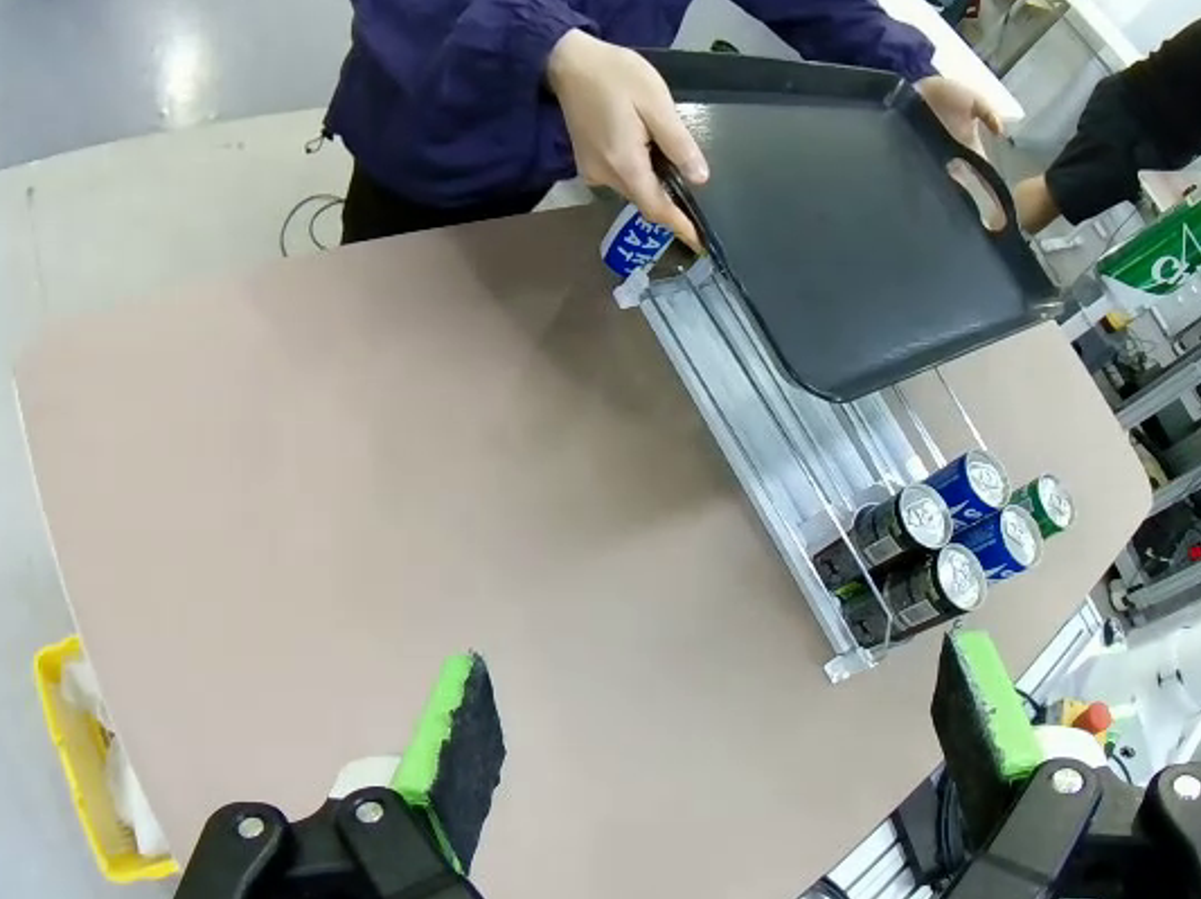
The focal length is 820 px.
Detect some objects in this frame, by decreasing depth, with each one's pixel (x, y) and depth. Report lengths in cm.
yellow plastic bin: [82, 744], 90.4 cm
metal can rack: [805, 463], 71.1 cm
green can: [1044, 496], 63.2 cm
blue can: [974, 485], 59.6 cm
blue can: [1006, 544], 58.4 cm
black can: [913, 521], 57.0 cm
black can: [947, 584], 55.7 cm

